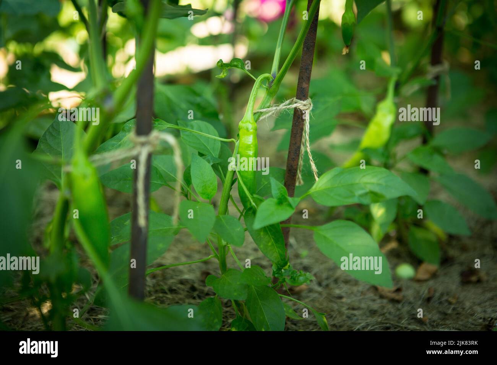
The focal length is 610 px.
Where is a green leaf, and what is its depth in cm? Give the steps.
Pixel: (358, 186)
Endpoints: (311, 188), (410, 186)
Apparent span = √((410 - 311)² + (188 - 186)²) = 99 px
True span ≈ 9.1 cm
Depth = focal length · true span / apparent span = 610 · 9.1 / 99 = 56.1 cm
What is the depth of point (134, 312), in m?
0.486
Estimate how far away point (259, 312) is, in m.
0.585
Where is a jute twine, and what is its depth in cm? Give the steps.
Pixel: (142, 158)
Endpoints: (130, 134), (175, 225)
Apparent span = √((175 - 130)² + (225 - 134)²) = 102 px
True span ≈ 8.1 cm
Depth = focal length · true span / apparent span = 610 · 8.1 / 102 = 48.4 cm
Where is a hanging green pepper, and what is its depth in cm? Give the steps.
Pixel: (89, 202)
Endpoints: (77, 129), (107, 266)
Apparent span = √((107 - 77)² + (266 - 129)²) = 140 px
True span ≈ 11.8 cm
Depth = focal length · true span / apparent span = 610 · 11.8 / 140 = 51.4 cm
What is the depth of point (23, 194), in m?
0.489
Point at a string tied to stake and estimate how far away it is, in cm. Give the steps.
Pixel: (306, 131)
Endpoints: (286, 100), (315, 180)
Apparent span = √((315 - 286)² + (180 - 100)²) = 85 px
True span ≈ 8.4 cm
Depth = focal length · true span / apparent span = 610 · 8.4 / 85 = 60.3 cm
